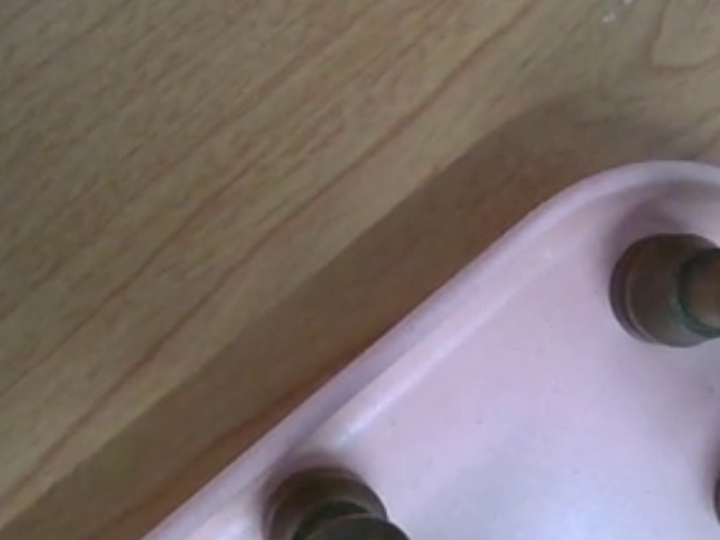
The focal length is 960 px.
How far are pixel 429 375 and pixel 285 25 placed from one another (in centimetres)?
5.3

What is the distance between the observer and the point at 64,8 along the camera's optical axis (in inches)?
5.08

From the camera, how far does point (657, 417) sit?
0.480ft

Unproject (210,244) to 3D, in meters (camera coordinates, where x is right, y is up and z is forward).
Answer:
(-0.020, 0.003, 0.134)

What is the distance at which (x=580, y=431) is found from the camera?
0.471 feet

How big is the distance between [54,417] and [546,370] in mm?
70

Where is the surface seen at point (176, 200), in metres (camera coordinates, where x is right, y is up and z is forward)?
(-0.025, 0.009, 0.133)

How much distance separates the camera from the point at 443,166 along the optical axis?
0.140m

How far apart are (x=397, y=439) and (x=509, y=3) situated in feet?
0.217

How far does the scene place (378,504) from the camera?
130 millimetres

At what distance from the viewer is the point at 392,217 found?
0.456 feet

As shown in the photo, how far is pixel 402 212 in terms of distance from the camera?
139 mm

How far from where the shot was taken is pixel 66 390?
0.130 m

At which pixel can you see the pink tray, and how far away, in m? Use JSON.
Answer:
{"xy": [567, 451], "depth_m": 0.143}

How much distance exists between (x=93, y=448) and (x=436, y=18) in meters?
0.077
